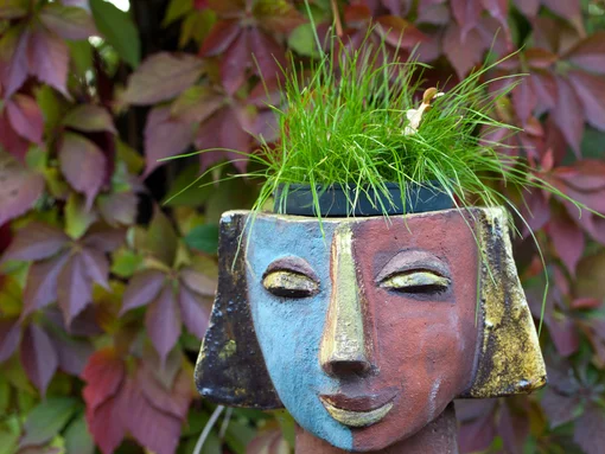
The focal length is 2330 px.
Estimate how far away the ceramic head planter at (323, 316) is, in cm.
159.9
